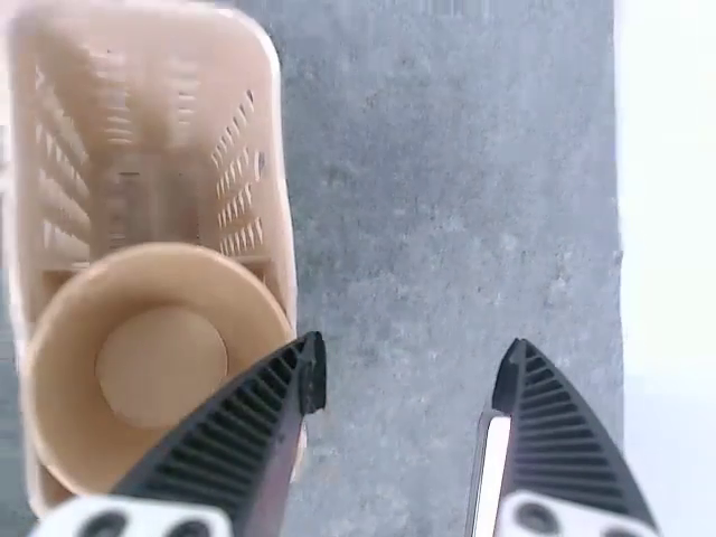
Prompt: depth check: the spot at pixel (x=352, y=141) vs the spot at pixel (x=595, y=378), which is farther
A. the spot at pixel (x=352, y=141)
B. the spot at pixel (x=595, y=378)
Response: B

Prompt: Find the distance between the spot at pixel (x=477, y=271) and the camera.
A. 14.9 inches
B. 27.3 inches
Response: A

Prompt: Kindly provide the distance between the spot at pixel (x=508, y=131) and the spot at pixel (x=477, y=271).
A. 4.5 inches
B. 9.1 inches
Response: A

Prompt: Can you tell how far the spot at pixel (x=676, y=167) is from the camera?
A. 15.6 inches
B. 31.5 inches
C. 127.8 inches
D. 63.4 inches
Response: A

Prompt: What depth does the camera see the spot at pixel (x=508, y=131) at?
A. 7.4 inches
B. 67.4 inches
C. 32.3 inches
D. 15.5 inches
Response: D

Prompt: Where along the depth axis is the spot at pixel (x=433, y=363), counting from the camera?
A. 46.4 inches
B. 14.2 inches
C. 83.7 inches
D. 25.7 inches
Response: B

